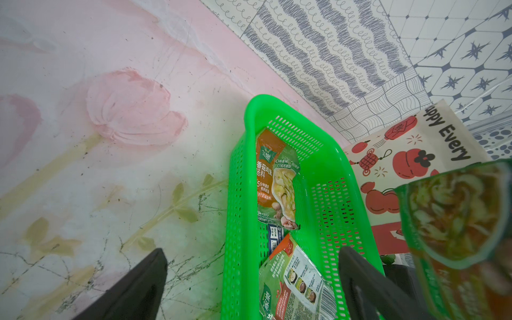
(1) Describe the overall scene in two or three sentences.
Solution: A bright green plastic basket holding a few printed packets sits on a pale, flower-patterned surface. A blurry green and orange packet is close to the camera at the lower right, and dark gripper fingers show along the bottom edge. Patterned fabrics, including one with red fruit-like designs and lettering, are in the background.
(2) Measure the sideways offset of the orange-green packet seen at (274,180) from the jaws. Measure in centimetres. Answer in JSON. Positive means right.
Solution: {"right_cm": 3.7}
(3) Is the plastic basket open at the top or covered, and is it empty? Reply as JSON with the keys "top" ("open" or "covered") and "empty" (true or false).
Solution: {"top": "open", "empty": false}
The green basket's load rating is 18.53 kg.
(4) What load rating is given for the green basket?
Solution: 18.53 kg
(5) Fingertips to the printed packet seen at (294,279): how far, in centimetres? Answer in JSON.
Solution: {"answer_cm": 23.0}
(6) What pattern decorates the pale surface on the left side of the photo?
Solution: It has a floral pattern with large pink blooms and faded green stems and leaves.
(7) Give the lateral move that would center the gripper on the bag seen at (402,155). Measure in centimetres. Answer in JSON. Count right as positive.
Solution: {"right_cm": 26.6}
